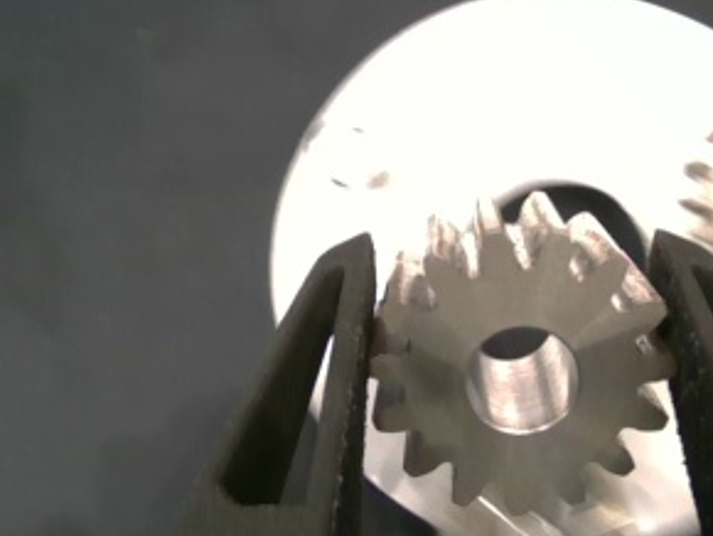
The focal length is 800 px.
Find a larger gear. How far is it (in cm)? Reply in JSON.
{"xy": [510, 323], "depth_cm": 10.4}
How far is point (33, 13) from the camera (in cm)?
21.2
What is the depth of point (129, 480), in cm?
22.6
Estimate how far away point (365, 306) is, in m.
0.104
